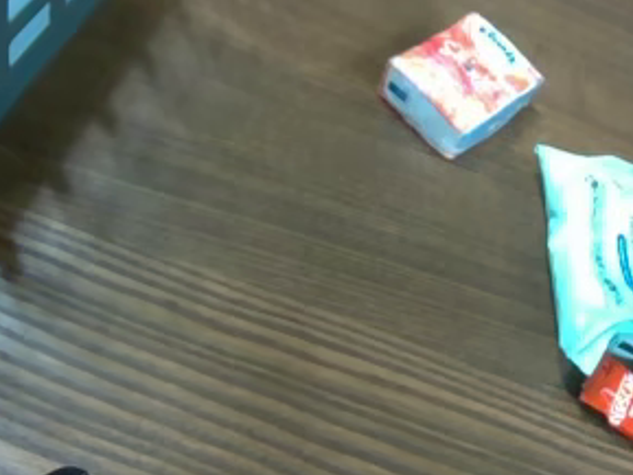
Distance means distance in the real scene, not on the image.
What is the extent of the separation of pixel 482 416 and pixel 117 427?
0.142 m

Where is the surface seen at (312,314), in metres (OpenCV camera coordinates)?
(-0.001, 0.032, 0.301)

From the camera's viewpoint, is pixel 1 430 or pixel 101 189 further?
pixel 101 189

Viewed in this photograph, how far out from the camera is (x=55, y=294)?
0.284 metres

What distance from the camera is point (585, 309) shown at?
294 millimetres

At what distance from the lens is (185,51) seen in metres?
0.356

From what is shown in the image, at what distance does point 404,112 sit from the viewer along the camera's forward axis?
35.9 centimetres

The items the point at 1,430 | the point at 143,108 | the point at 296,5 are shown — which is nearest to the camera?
the point at 1,430

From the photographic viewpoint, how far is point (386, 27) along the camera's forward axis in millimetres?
396

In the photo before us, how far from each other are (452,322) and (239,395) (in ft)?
0.319

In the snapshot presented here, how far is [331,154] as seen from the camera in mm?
344

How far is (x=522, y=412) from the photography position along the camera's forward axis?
11.70 inches

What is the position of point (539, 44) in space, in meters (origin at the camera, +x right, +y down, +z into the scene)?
(0.136, -0.118, 0.420)

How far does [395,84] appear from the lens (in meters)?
0.353

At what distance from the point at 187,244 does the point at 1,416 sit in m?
0.091

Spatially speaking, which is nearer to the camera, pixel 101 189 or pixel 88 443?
pixel 88 443

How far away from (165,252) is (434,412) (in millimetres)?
127

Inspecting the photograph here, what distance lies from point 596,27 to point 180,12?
0.260 metres

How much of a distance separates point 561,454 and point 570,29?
0.904ft

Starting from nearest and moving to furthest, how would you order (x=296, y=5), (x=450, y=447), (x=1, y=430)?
1. (x=1, y=430)
2. (x=450, y=447)
3. (x=296, y=5)

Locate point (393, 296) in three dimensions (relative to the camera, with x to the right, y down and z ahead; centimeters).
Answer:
(3.4, 2.6, 31.3)

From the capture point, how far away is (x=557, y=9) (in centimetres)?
44.2
